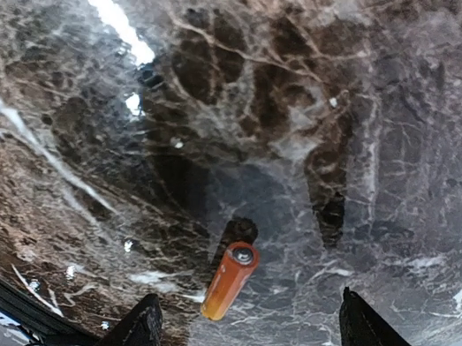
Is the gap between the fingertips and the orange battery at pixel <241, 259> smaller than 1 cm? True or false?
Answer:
False.
